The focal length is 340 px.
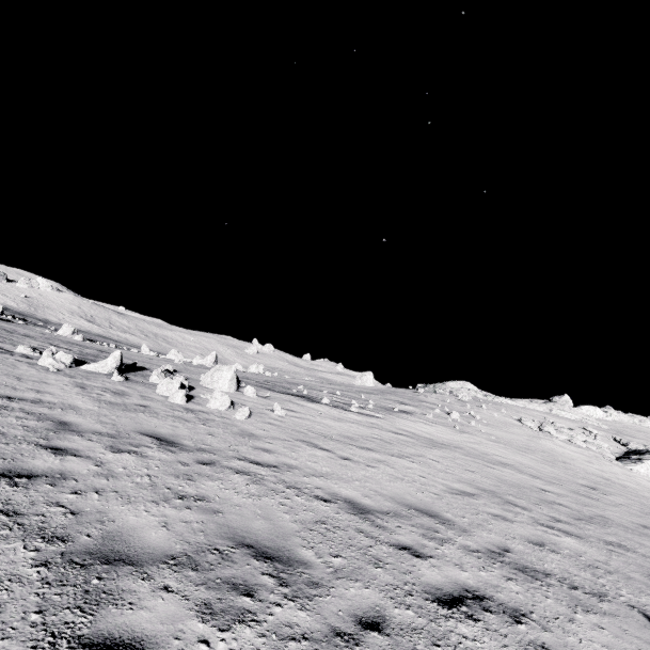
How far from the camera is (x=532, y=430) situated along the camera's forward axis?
89.7 feet

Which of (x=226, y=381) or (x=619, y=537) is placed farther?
(x=226, y=381)

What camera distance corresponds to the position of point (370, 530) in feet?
18.4

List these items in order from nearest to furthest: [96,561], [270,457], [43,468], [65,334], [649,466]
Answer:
[96,561] < [43,468] < [270,457] < [649,466] < [65,334]

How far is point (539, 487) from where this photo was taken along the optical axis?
1279 centimetres

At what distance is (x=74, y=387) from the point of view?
960 cm

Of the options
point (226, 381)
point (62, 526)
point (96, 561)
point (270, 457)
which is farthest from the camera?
point (226, 381)

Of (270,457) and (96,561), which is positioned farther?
(270,457)

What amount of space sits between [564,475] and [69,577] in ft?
66.1

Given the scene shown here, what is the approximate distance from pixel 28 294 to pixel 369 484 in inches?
3149

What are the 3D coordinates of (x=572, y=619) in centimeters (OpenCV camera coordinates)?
(333, 398, 462)

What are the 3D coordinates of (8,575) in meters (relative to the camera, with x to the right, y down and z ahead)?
(-2.74, 2.17, 2.92)

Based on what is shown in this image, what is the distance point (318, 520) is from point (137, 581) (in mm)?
2900

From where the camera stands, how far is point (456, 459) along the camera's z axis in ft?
43.4

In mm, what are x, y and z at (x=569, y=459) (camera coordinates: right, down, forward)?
(15301, 8477, 21507)

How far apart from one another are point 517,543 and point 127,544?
6.95m

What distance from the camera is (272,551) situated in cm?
432

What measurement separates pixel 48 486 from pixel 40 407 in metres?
3.89

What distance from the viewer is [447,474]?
35.0 feet

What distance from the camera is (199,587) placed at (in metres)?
3.38

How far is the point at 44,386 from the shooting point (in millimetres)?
8993

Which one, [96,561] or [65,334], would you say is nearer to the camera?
[96,561]

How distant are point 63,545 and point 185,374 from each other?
48.1ft
